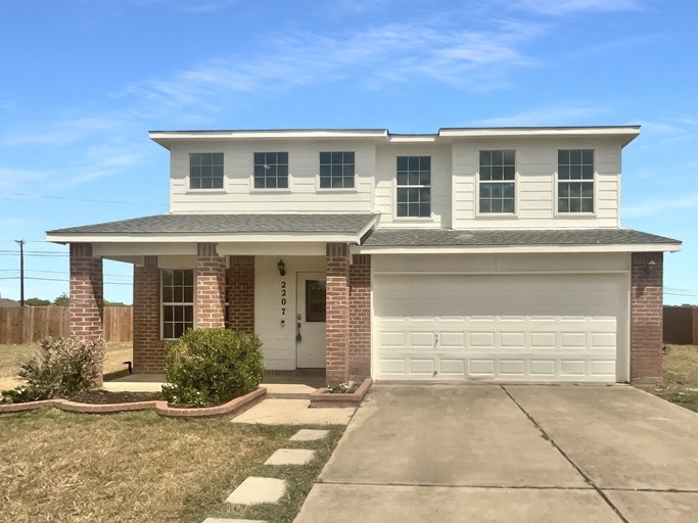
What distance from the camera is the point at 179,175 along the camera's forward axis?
1427 centimetres

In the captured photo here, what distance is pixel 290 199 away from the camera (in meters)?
13.7

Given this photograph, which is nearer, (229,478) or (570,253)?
(229,478)

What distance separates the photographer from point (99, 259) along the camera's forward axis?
36.6ft

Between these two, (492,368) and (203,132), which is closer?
(492,368)

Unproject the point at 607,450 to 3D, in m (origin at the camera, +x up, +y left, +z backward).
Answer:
(-2.28, -3.12, -5.74)

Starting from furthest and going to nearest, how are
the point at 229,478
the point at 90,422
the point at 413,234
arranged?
1. the point at 413,234
2. the point at 90,422
3. the point at 229,478

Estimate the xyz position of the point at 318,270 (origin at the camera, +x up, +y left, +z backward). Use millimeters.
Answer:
(-229, 687, -12630)

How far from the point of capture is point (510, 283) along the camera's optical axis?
1107cm

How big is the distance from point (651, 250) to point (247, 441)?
28.6 feet

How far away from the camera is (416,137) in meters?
13.2

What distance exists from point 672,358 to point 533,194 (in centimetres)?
900

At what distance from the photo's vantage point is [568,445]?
5997 millimetres

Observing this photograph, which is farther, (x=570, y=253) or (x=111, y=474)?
(x=570, y=253)

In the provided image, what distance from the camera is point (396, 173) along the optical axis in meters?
13.6

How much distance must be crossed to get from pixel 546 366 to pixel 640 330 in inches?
83.4

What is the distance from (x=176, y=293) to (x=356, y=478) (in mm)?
9281

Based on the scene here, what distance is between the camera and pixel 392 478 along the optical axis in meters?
5.08

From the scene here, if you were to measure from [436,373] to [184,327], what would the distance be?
248 inches

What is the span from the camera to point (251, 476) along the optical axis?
5278mm

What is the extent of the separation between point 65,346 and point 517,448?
792cm

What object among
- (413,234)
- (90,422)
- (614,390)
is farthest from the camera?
(413,234)

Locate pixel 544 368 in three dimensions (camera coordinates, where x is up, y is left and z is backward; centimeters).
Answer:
(-234, -431, -1079)
